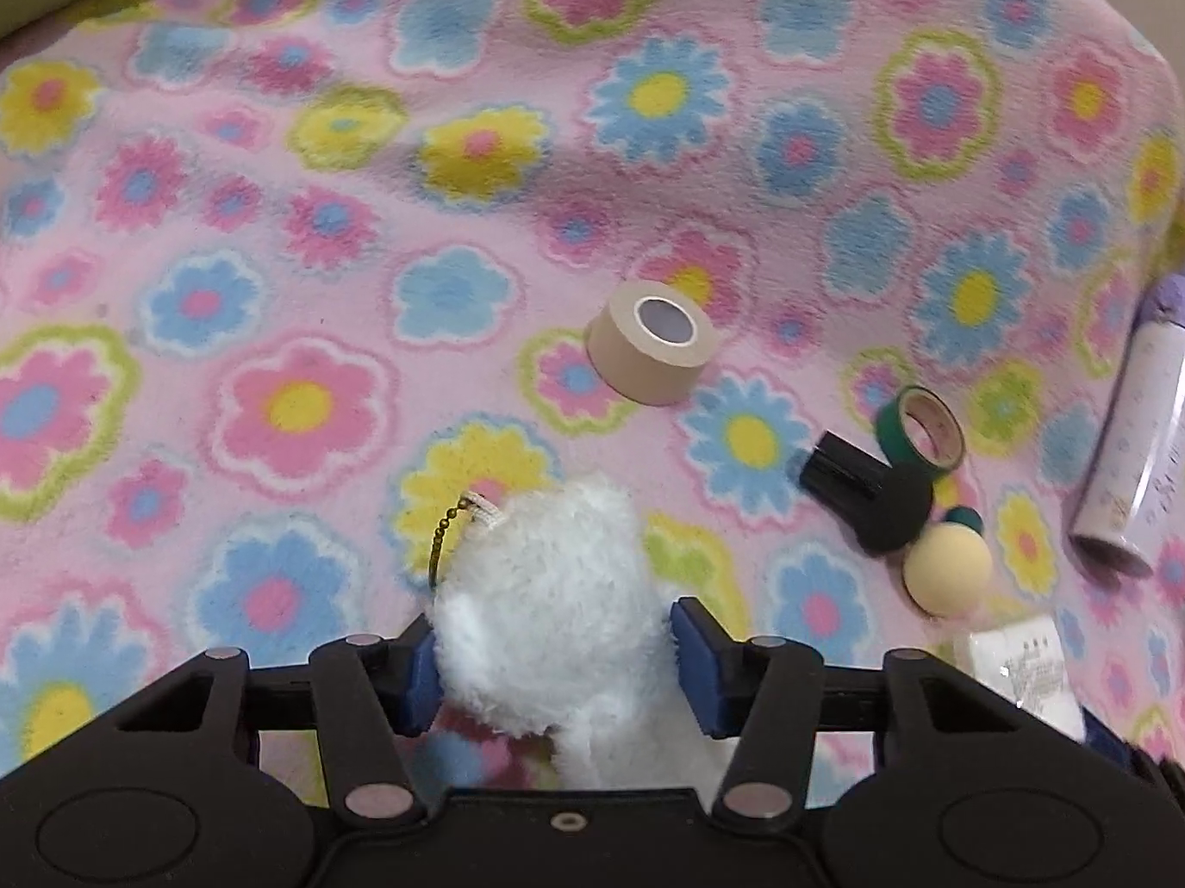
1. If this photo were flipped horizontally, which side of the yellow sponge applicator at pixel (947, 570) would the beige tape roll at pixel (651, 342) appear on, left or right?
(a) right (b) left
(a) right
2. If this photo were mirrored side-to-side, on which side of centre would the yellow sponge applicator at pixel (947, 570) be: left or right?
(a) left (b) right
(a) left
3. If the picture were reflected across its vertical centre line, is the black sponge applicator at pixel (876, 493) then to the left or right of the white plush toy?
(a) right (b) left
(b) left
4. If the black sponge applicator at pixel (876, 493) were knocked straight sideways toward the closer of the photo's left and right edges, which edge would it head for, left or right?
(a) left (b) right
(b) right
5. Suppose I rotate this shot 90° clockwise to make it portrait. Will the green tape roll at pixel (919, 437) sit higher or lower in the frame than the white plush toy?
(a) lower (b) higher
(a) lower
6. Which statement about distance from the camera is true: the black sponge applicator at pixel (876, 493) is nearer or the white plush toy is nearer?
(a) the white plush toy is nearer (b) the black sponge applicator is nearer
(a) the white plush toy is nearer
